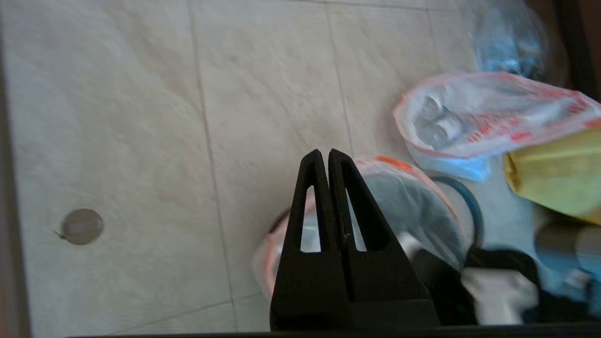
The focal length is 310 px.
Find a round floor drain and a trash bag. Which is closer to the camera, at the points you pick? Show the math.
Round floor drain: pixel (82, 222), depth: about 51.1 cm
Trash bag: pixel (518, 47), depth: about 78.9 cm
Comparison: 51.1 < 78.9
Answer: round floor drain
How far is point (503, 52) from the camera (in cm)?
80.1
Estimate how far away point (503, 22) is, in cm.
79.7
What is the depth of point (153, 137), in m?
0.568
